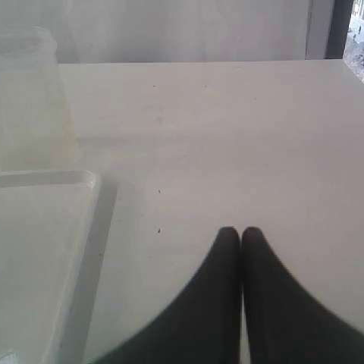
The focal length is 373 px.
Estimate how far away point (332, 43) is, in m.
0.906
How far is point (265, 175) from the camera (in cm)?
44.1
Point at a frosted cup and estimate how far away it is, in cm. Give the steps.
Pixel: (23, 98)
Edge pixels: (33, 29), (33, 169)
Size in pixels = 169 - 29 = 140 px
True size ≈ 15.4 cm
Depth = focal length · true size / size in pixels = 373 · 15.4 / 140 = 41.0 cm
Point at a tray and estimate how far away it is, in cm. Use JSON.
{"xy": [36, 250], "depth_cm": 33.7}
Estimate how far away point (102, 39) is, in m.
0.784
